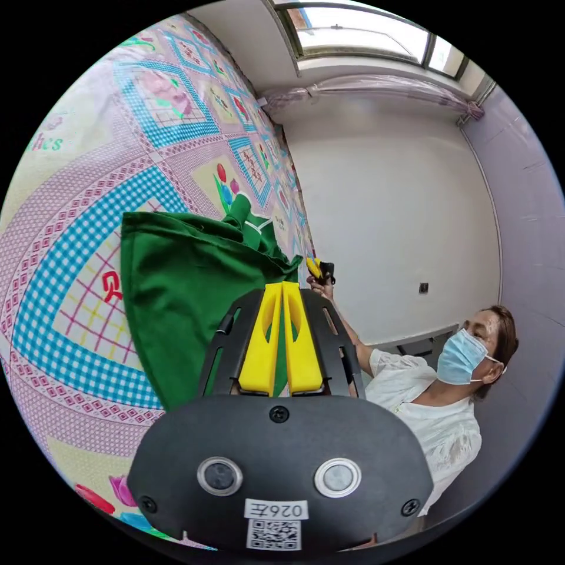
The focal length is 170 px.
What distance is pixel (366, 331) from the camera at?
1.534 m.
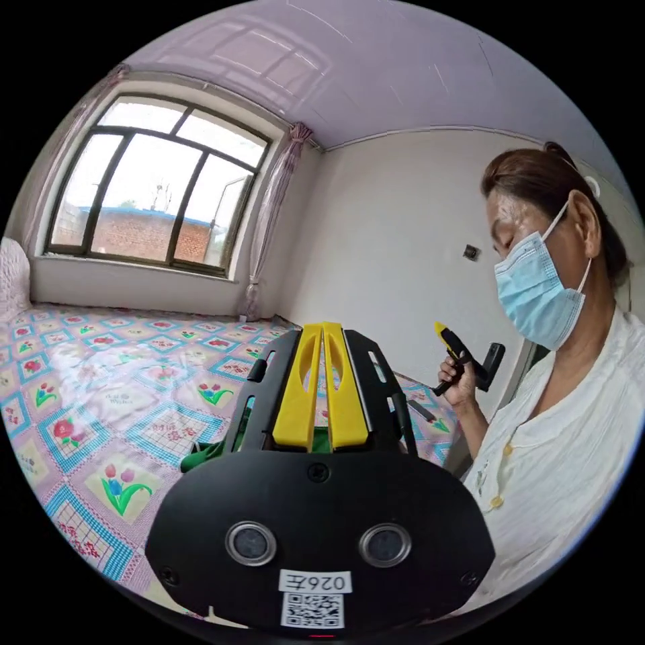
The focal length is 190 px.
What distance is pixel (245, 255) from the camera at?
2.072 m.
